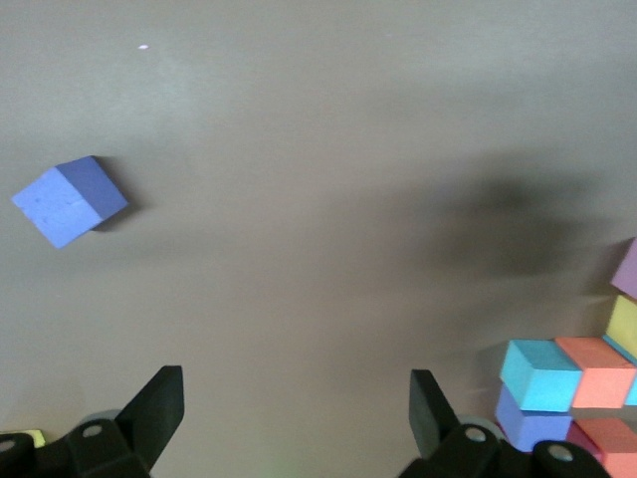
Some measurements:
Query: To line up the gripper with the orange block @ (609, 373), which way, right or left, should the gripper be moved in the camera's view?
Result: Right
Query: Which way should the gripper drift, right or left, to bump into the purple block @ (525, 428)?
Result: Right
